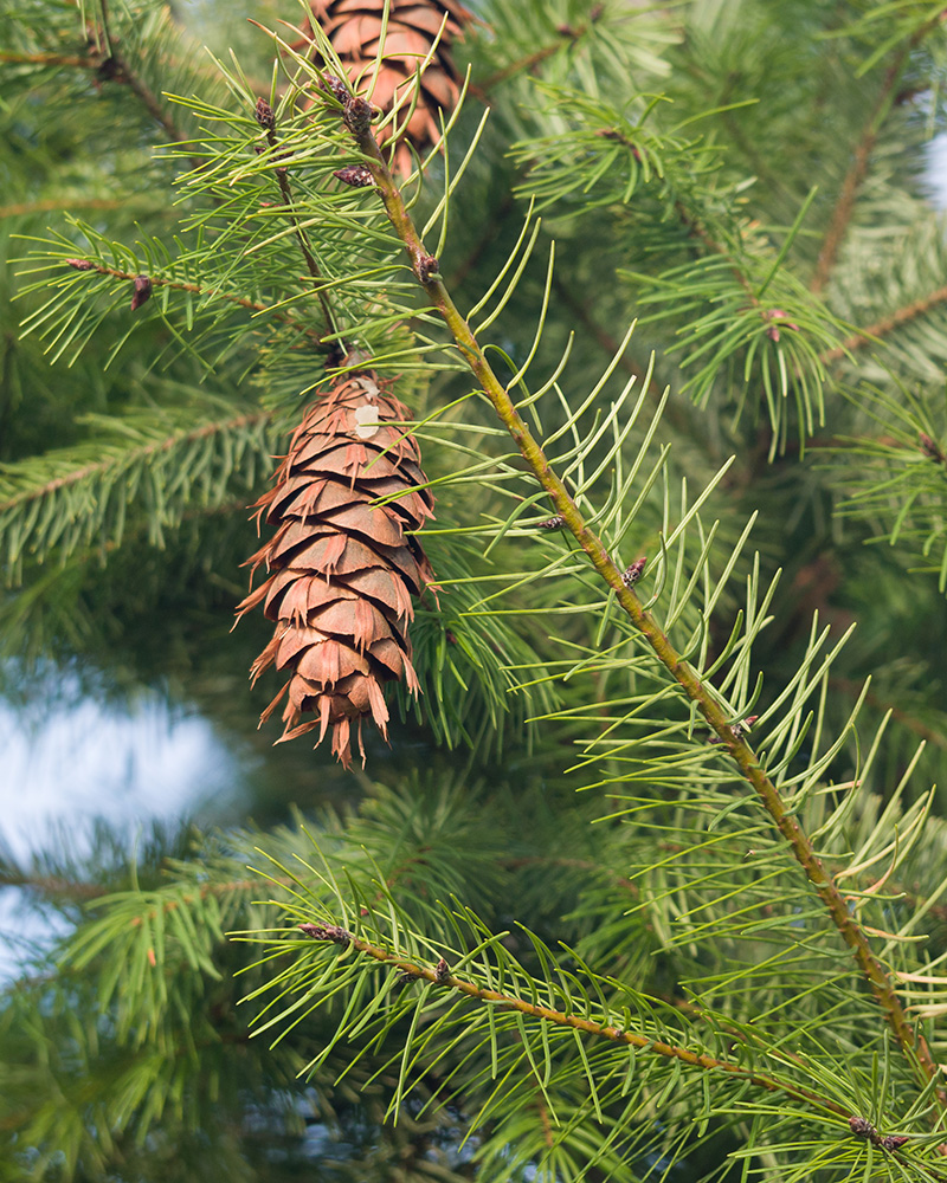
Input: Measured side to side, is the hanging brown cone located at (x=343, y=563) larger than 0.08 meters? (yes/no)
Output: No.
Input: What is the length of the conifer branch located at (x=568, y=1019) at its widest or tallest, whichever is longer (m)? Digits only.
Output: 0.106
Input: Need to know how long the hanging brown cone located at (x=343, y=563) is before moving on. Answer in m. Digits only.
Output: 0.074
